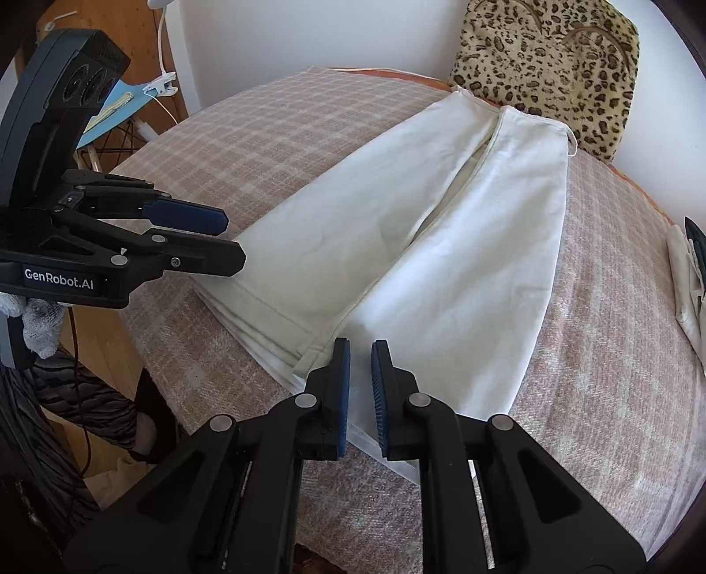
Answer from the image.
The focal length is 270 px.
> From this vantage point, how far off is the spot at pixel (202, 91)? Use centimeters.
roughly 114.8 cm
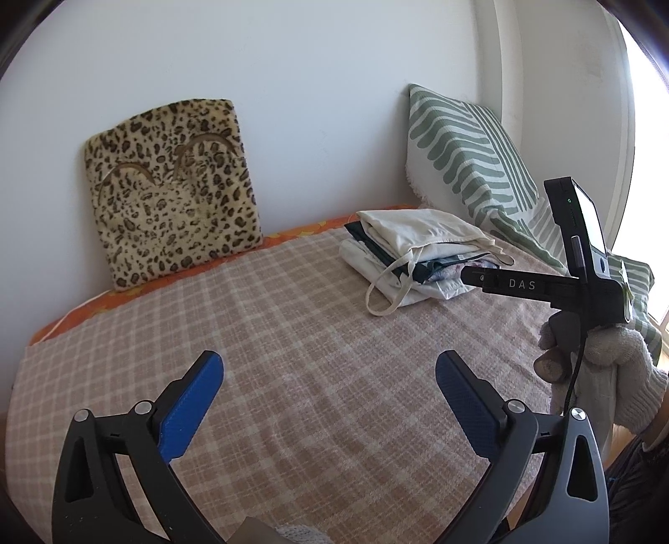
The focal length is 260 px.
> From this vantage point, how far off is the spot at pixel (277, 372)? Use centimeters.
roughly 27.4 cm
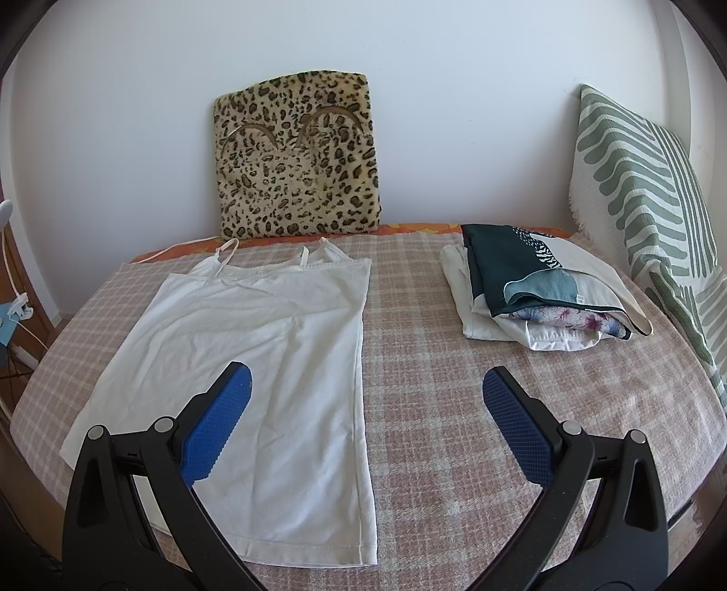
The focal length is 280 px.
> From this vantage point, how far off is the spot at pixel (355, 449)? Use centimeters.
roughly 19.7 cm
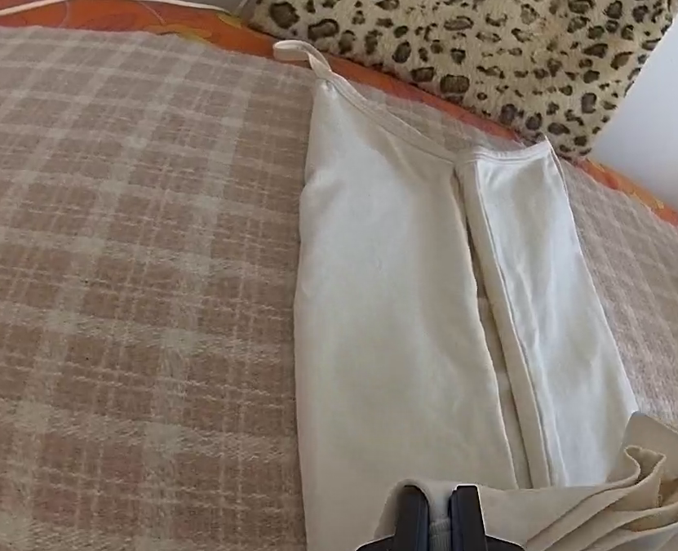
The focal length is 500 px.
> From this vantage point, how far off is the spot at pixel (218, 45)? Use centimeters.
roughly 36.4 cm
